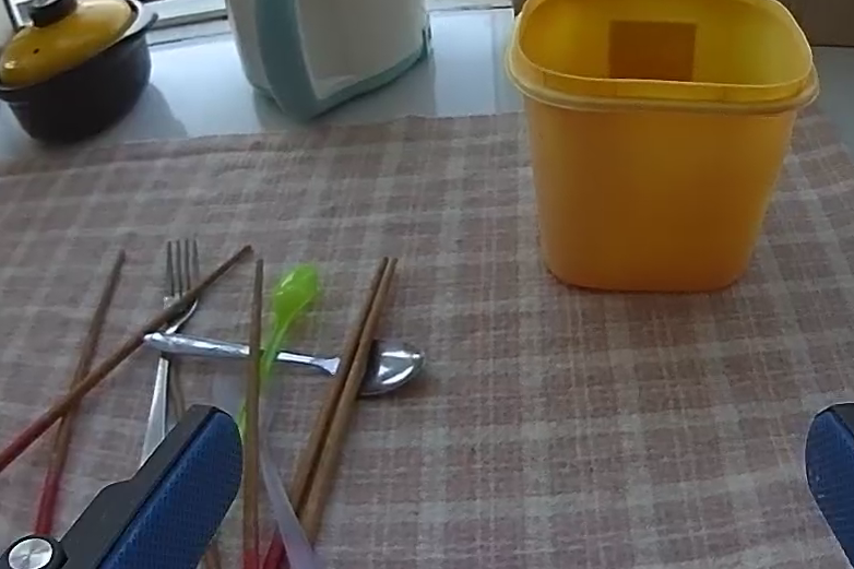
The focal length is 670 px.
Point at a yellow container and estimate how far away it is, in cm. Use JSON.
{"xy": [662, 91], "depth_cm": 27.0}
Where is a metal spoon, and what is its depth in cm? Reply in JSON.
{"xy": [395, 367], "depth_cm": 32.9}
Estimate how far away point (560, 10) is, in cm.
35.5
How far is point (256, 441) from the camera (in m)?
0.29
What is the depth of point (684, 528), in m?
0.27
